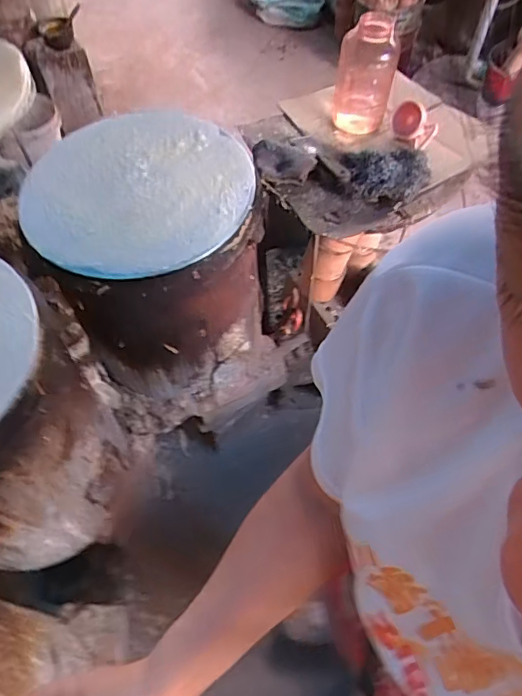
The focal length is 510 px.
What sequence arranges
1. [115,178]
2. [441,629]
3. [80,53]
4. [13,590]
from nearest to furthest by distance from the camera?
[441,629] → [115,178] → [13,590] → [80,53]

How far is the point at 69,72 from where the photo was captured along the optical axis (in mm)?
2050

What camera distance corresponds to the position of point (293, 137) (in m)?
1.062

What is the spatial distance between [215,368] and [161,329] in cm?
20.3

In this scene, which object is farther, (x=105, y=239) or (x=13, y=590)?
(x=13, y=590)

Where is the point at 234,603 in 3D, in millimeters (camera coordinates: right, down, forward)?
(-21, 200, 398)

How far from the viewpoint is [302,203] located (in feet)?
3.176

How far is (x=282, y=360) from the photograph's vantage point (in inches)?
48.99

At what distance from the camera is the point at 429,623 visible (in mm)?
302

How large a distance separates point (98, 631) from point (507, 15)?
8.763 feet

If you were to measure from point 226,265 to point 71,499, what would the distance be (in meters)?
0.466

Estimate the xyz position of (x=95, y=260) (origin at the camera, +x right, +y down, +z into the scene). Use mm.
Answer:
(-243, -128, 750)

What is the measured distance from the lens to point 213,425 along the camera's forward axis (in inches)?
50.58

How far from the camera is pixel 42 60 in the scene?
2.023 metres

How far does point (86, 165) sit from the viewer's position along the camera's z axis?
863 millimetres

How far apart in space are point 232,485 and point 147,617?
1.363 feet

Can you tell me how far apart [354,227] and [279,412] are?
2.357ft

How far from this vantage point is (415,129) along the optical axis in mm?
1022

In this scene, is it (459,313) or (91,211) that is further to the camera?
(91,211)

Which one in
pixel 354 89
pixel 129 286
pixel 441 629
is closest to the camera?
pixel 441 629

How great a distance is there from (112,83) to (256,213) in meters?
1.936

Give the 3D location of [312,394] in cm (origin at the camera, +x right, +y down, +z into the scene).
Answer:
(15.1, 13.5, 150.3)

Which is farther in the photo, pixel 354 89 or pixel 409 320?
pixel 354 89
